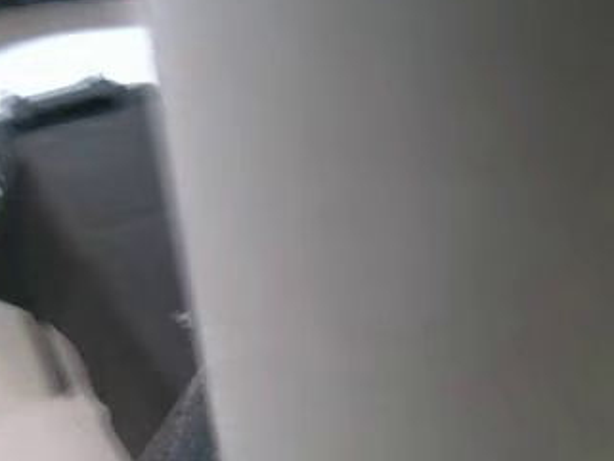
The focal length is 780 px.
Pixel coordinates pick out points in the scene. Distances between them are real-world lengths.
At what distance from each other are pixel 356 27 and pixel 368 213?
0.011 meters

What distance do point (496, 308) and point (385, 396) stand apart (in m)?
0.011

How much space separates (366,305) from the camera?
2.04 inches

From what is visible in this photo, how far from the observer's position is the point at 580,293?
0.156ft

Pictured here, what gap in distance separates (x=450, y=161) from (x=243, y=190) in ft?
0.049

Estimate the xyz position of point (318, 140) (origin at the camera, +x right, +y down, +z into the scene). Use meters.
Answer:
(0.001, -0.006, 0.049)

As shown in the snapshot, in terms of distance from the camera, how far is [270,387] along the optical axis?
2.31 inches

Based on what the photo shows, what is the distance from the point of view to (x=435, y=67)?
0.147 ft

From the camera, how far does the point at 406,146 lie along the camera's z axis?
0.047m

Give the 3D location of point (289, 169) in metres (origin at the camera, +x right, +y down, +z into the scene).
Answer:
(-0.001, -0.004, 0.051)

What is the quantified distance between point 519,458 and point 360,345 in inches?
0.55

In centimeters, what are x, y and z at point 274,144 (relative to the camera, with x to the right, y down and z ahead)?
(-0.2, -0.5, 5.1)

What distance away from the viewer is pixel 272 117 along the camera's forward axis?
0.050m

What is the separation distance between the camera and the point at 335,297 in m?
0.053

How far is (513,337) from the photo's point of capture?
5.0 cm

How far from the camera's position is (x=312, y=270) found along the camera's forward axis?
0.053 meters

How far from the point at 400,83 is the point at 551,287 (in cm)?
1.6
